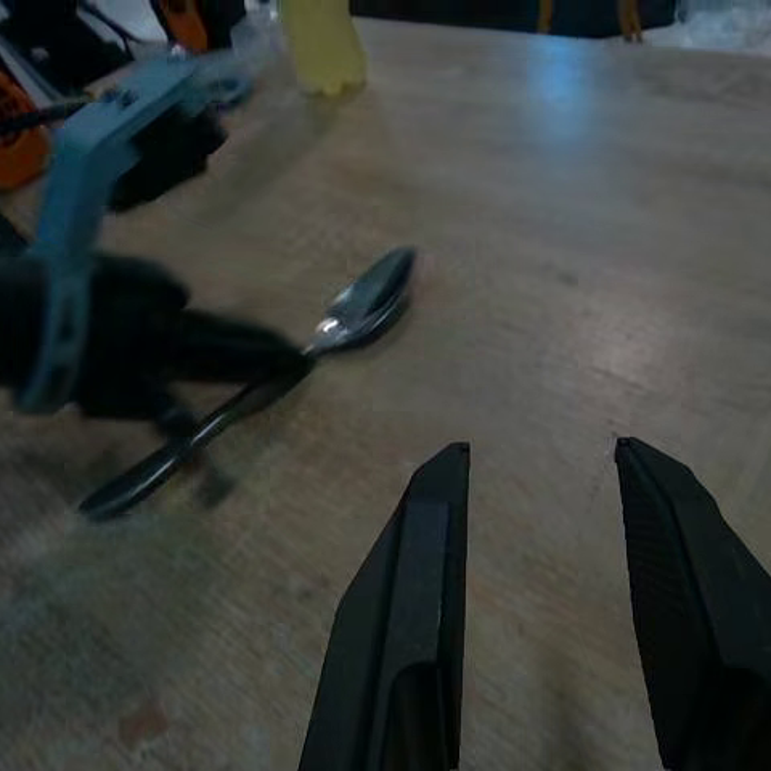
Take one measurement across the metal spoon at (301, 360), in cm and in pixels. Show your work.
Real size: about 15.8 cm
Edge pixels: (109, 517), (410, 272)
Size in the image = sqrt((410 - 109)^2 + (517 - 272)^2) = 388 px
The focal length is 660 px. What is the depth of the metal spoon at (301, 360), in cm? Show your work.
Depth = focal length * real size / size in the image = 660 * 15.8 / 388 = 26.9 cm
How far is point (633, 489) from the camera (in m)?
0.097
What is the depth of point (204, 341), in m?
0.249
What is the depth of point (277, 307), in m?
0.307
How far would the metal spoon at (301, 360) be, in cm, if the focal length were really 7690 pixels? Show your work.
Depth = focal length * real size / size in the image = 7690 * 15.8 / 388 = 313.1 cm
